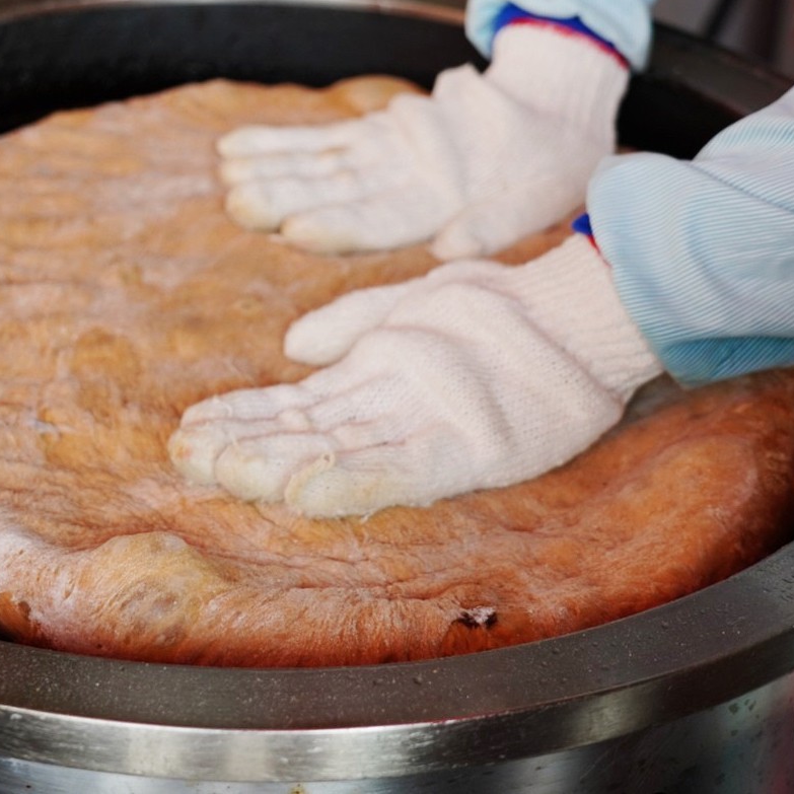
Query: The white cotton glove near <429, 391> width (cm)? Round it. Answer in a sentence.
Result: The span of the white cotton glove near <429, 391> from edge to edge is 9 centimeters.
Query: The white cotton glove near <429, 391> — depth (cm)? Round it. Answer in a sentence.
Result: Looking through the camera, the white cotton glove near <429, 391> is about 87 centimeters away.
